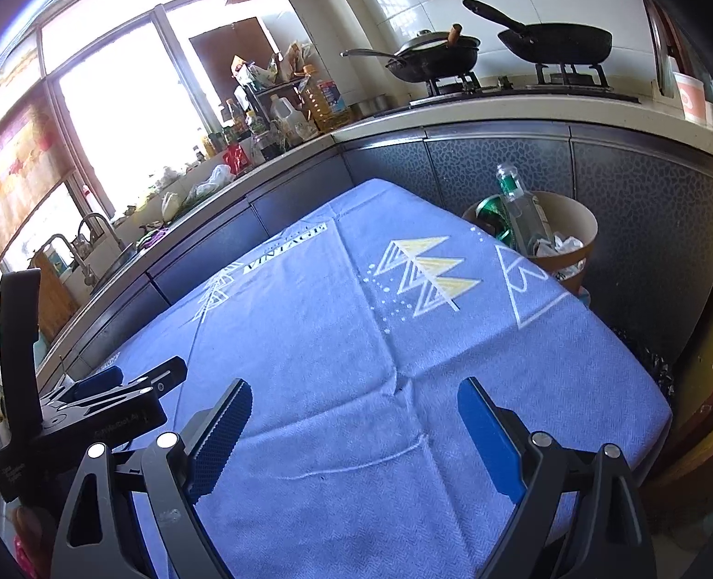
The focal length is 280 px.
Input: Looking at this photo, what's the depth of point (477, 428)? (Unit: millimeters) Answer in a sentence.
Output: Measured from the camera, point (477, 428) is 92 mm away.
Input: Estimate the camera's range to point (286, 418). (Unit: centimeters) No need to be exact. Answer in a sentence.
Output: From the lens, point (286, 418) is about 22 cm away.
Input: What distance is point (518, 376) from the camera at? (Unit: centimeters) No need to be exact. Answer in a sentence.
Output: In camera coordinates, point (518, 376) has a depth of 17 cm.
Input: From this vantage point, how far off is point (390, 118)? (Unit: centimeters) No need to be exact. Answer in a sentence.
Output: The distance from the camera to point (390, 118) is 65 cm.
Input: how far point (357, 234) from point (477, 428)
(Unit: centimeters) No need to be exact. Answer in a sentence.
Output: The estimated distance from point (477, 428) to point (357, 234) is 34 cm.
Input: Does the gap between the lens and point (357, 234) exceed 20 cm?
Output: Yep.
